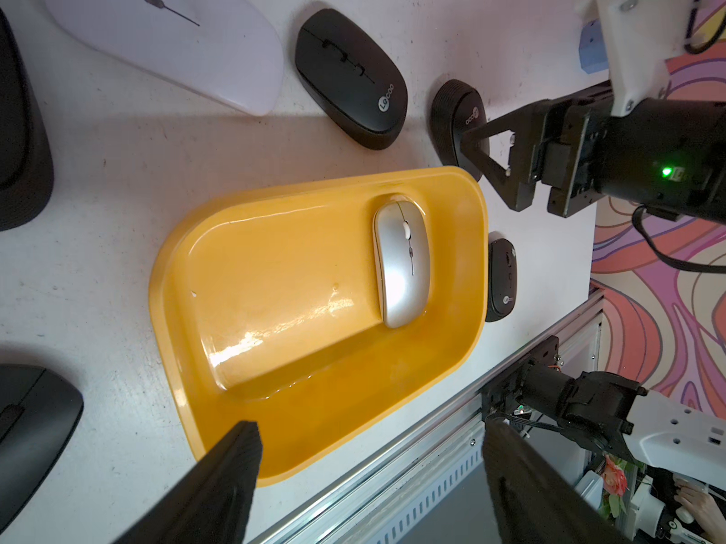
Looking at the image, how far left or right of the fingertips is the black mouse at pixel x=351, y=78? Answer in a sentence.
The side-to-side move that centers the gripper on the black mouse at pixel x=351, y=78 is 1.2 centimeters to the left.

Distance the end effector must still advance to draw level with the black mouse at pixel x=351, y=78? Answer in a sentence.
Along the gripper's pointing direction, the black mouse at pixel x=351, y=78 lies ahead of the fingertips by 18.1 centimeters.

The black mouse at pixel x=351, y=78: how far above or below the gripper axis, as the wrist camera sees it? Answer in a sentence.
To bring the jaws onto the black mouse at pixel x=351, y=78 vertically in the wrist view, the gripper should travel 10.3 centimeters up.

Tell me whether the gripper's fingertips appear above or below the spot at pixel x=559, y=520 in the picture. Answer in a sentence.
The gripper's fingertips appear above the spot at pixel x=559, y=520 in the picture.

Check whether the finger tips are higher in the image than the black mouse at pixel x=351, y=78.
No.

